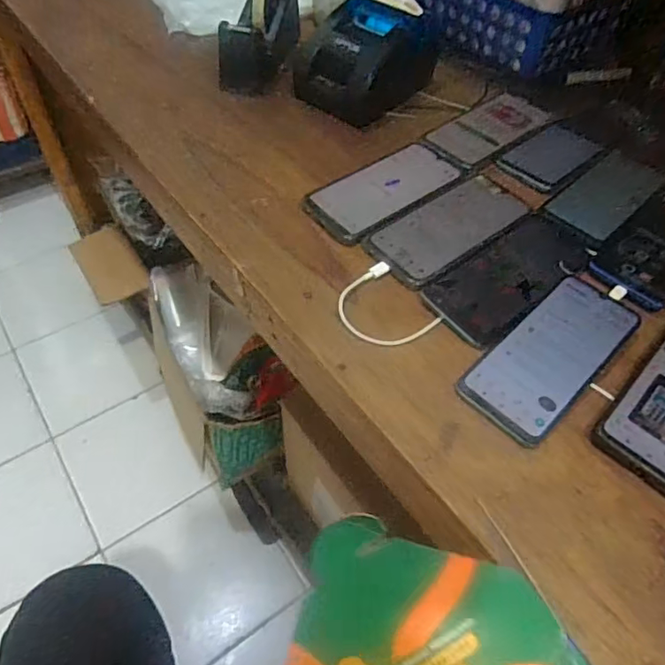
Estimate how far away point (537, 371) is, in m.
0.440
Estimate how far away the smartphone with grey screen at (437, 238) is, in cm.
53.9
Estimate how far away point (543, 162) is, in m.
0.614
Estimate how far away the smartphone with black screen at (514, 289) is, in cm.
49.9
